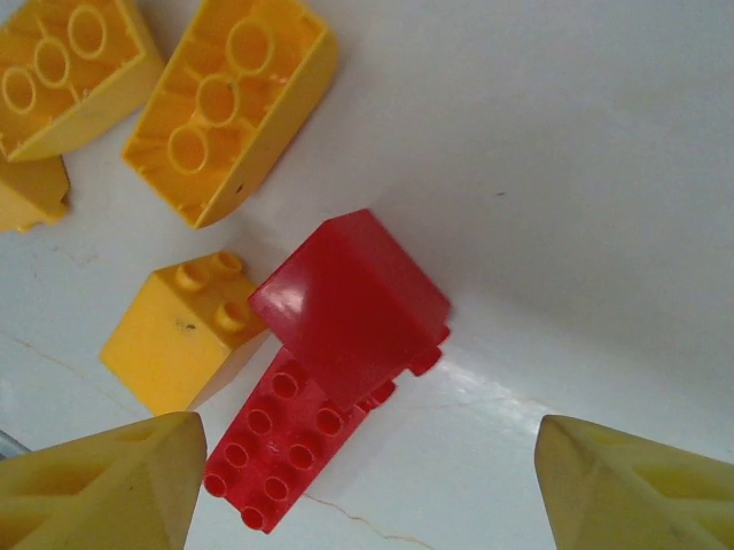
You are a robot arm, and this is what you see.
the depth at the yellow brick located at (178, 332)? 12.5 centimetres.
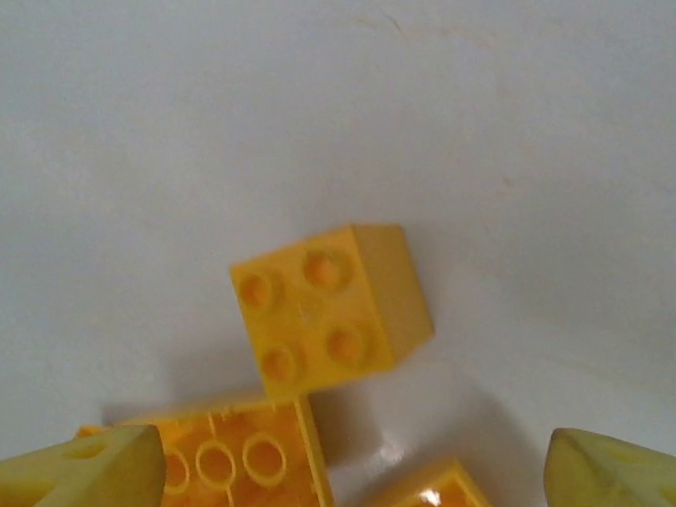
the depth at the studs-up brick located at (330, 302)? 11.2 centimetres.
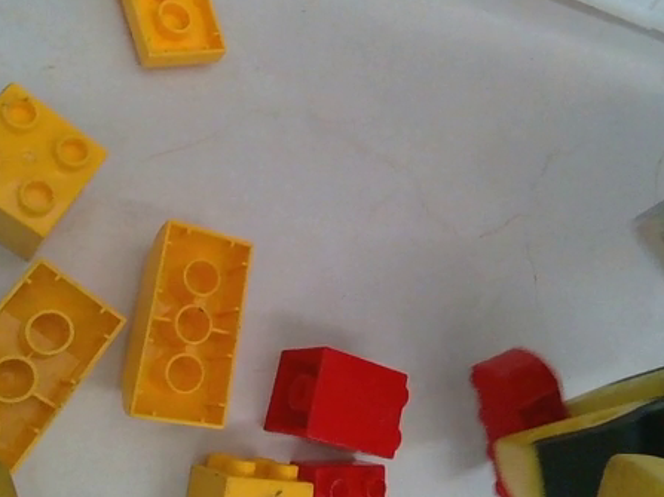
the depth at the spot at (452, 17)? 32.2 centimetres.
